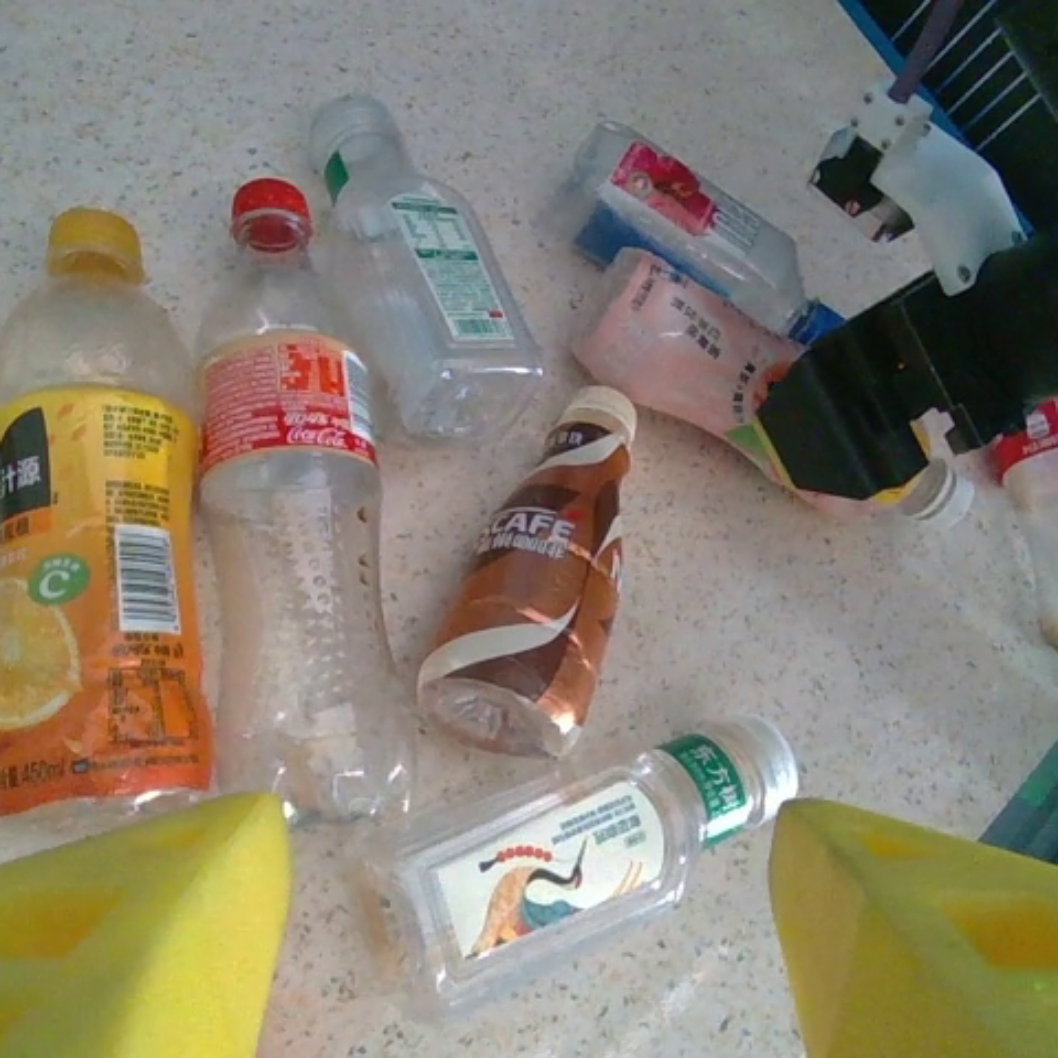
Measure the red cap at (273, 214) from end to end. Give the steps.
True size ≈ 2.9 cm
Endpoints: (232, 214), (309, 214)
Apparent size = 309 - 232 = 77 px
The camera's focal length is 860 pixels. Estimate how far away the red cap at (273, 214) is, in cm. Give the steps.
Distance from the camera = focal length · true size / apparent size = 860 · 2.9 / 77 = 32.4 cm
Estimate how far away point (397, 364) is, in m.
0.317
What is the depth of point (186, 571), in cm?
26.8
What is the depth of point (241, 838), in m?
0.079
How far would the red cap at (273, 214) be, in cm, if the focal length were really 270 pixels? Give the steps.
Distance from the camera = focal length · true size / apparent size = 270 · 2.9 / 77 = 10.2 cm
